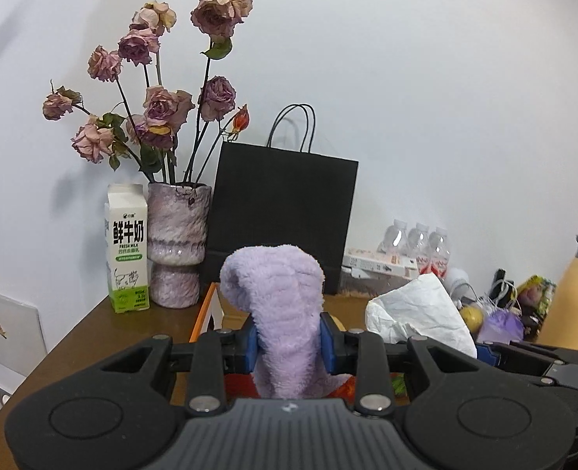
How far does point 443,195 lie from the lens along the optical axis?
65.7 centimetres

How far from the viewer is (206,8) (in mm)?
261

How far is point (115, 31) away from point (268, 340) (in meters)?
0.803

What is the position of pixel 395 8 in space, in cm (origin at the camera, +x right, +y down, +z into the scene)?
(27.2, -59.2, 54.8)

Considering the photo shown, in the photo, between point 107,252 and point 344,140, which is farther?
point 344,140

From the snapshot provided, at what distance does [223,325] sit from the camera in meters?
0.496

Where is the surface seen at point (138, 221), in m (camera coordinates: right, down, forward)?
(-0.263, -0.025, 0.462)

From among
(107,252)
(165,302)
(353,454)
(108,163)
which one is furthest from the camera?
(108,163)

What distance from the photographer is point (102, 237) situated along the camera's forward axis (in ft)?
1.953

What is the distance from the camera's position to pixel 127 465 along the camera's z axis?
33mm

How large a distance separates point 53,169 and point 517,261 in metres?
1.369

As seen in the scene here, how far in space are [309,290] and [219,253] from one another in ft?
1.333

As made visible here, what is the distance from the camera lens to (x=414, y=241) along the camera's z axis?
0.653 metres

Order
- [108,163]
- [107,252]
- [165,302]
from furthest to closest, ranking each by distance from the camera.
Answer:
[108,163]
[165,302]
[107,252]

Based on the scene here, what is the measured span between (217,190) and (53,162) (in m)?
0.486

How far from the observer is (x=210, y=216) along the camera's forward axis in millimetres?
535

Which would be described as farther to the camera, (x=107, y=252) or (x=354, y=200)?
(x=354, y=200)

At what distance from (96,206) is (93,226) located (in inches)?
1.94

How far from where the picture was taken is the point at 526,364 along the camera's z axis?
14.0cm

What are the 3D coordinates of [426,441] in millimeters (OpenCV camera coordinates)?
(27, 40, 42)

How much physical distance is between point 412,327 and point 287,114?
1.750 ft

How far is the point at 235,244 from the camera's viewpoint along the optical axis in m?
0.521

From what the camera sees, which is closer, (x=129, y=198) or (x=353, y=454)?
(x=353, y=454)
